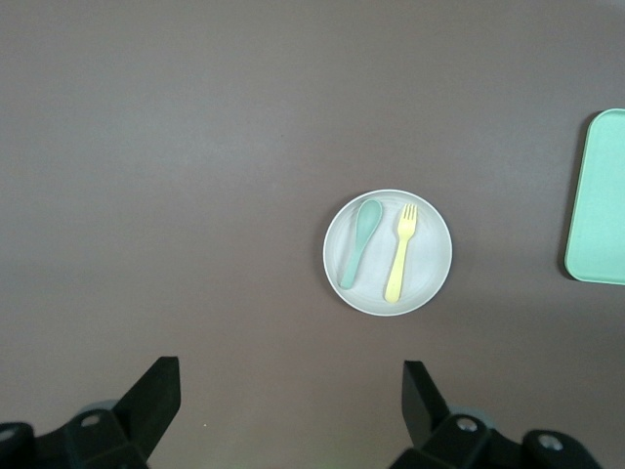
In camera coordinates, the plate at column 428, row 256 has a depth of 0.606 m.
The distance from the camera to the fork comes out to 0.589 m.
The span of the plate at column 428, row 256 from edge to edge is 0.201 m.
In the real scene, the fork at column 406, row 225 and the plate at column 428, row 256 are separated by 0.065 m, point to point.
